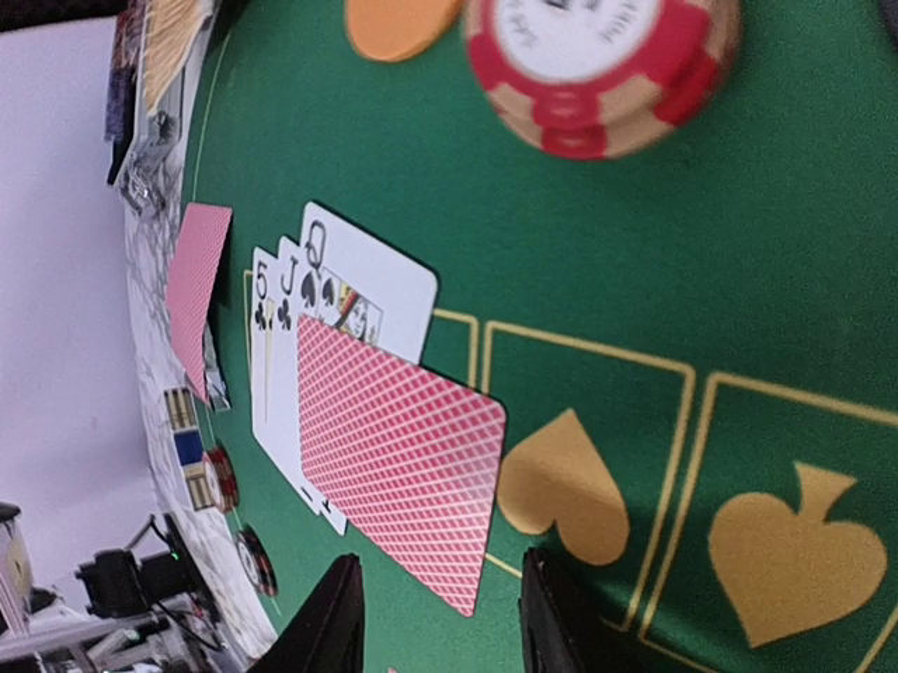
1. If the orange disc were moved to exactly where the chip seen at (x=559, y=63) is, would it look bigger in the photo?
yes
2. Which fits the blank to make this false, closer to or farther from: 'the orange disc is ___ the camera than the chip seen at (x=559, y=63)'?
closer to
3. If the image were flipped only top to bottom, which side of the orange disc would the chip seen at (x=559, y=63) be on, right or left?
right
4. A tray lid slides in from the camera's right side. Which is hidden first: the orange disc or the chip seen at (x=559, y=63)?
the chip
